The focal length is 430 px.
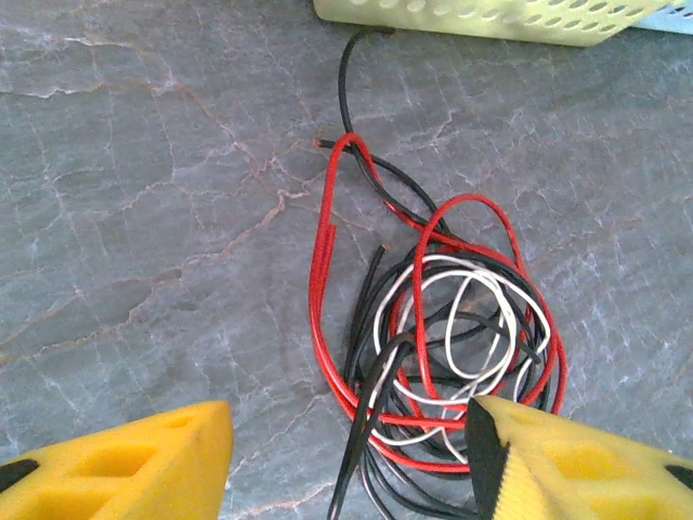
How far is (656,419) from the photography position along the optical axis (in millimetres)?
257

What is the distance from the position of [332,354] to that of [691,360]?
24.7cm

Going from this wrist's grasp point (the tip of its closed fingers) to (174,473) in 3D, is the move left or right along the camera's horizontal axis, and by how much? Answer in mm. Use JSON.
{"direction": "left", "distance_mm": 28}

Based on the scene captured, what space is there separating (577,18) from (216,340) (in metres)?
0.25

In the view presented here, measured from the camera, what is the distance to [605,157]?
26.8 cm

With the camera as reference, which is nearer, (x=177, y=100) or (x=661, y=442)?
(x=177, y=100)

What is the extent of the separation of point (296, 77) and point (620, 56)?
231mm

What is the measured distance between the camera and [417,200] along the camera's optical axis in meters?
0.21

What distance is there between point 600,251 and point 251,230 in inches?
8.24

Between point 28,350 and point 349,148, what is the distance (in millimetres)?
151

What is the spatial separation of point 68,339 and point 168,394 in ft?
0.14

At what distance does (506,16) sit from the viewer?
0.22 meters

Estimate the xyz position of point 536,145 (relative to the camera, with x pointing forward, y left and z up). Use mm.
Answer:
(248, -114, 68)

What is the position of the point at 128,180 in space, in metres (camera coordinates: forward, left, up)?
(0.169, 0.085, 0.032)

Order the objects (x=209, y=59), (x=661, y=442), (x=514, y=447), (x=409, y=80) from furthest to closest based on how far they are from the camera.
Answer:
(x=661, y=442) → (x=409, y=80) → (x=209, y=59) → (x=514, y=447)

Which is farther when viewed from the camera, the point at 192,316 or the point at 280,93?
the point at 280,93

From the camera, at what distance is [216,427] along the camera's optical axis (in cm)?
8.6

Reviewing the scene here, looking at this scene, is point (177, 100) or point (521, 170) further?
point (521, 170)

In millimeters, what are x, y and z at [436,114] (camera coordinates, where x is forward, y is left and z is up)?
(225, -51, 78)

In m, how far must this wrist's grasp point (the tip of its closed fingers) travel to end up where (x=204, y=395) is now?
0.10

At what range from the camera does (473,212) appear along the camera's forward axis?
227mm

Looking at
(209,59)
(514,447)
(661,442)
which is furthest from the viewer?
(661,442)

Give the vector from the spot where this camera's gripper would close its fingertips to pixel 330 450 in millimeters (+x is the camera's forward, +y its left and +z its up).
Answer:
(92, 6, -48)

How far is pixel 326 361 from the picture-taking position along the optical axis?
0.17m

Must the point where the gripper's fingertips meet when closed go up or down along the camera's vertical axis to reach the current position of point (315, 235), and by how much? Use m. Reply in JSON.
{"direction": "up", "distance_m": 0.046}

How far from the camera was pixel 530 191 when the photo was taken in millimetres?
242

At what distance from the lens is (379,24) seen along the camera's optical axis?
21.1cm
